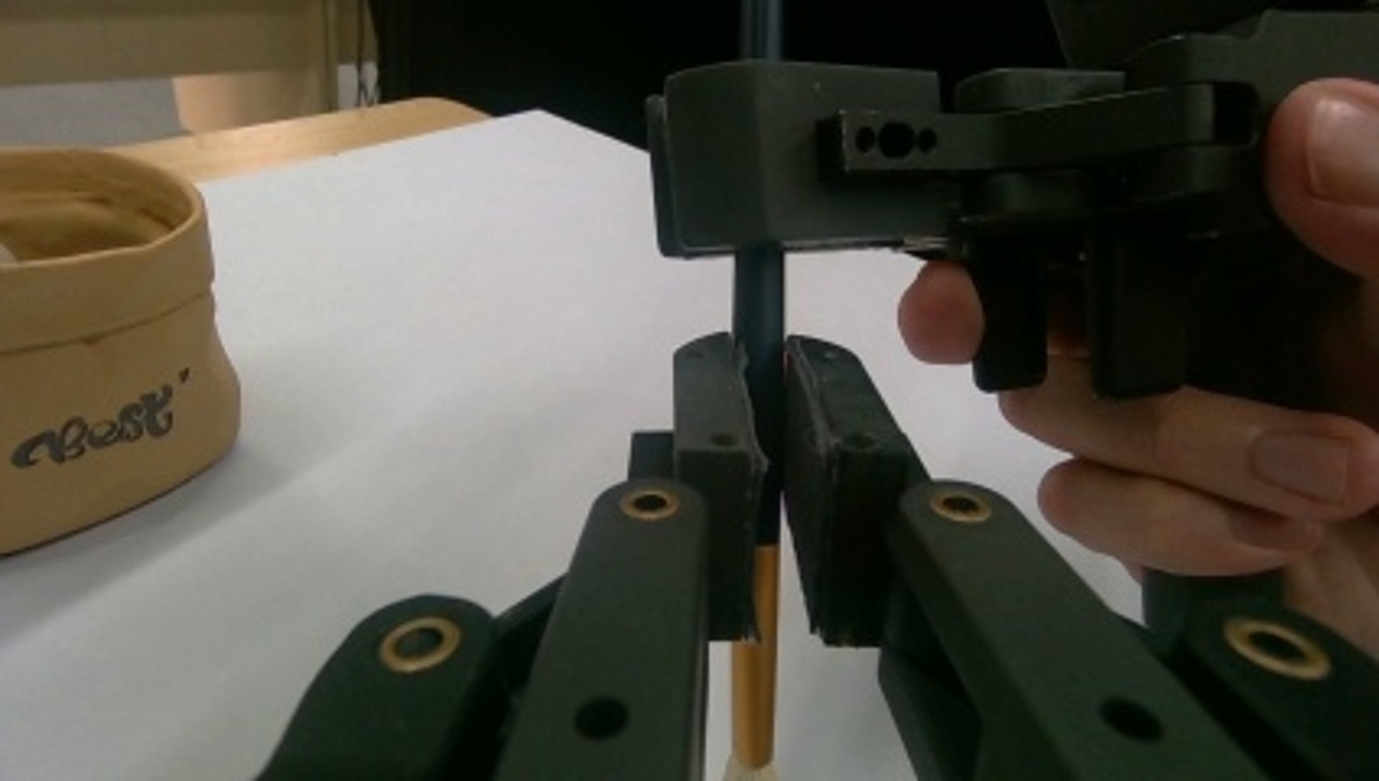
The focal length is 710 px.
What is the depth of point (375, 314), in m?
0.292
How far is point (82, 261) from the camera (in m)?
0.152
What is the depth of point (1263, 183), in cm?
9.9
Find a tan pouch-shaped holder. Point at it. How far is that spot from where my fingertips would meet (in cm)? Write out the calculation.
Where the fingertips would meet: pixel (752, 402), depth: about 11.2 cm
Tan pouch-shaped holder: pixel (118, 375), depth: about 16.8 cm
Forward = object depth - fingertip depth = 16.8 - 11.2 = 5.6 cm
Right of the fingertips: about -14.7 cm
Down from the fingertips: about -0.5 cm
Total distance = sqrt(forward^2 + right^2 + down^2) = sqrt(5.6^2 + (-14.7)^2 + (-0.5)^2) = 15.7 cm
